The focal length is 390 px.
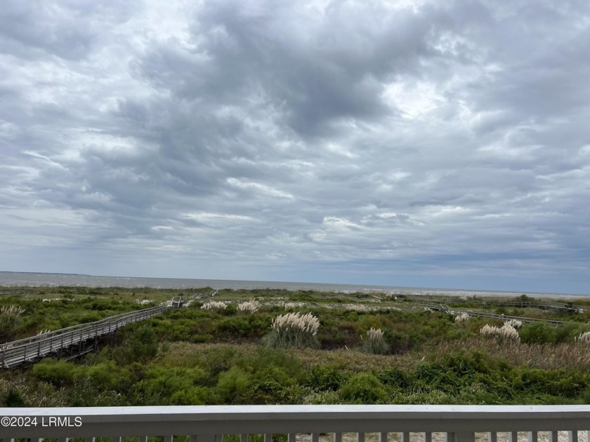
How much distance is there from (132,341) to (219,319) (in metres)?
9.61

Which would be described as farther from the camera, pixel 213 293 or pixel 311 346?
pixel 213 293

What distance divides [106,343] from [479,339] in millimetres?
15162

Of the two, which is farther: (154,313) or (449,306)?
(449,306)

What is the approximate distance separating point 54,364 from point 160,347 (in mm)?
3593

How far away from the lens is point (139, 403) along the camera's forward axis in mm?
6555

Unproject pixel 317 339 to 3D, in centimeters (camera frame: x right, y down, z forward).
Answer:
(91, 474, 1551)

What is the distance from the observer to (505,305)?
44.2 metres

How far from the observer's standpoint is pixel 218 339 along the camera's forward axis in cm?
1628

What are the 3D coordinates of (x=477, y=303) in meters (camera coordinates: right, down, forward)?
(22.44, 10.12, 47.47)

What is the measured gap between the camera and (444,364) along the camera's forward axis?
9.20 m

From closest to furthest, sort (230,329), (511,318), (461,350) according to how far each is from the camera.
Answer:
(461,350) < (230,329) < (511,318)

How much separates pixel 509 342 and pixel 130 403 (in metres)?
12.3

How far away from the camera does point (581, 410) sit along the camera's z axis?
7.23 ft

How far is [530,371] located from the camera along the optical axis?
865 cm

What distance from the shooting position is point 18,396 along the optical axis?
5941 millimetres

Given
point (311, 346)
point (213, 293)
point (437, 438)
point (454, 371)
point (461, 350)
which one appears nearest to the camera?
point (437, 438)

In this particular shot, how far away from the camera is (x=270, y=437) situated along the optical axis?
2078 millimetres

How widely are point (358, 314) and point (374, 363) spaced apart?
52.9 ft

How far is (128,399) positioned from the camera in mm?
6887

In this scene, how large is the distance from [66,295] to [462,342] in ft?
141

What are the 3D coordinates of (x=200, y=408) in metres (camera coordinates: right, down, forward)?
(-0.48, 0.95, 1.95)
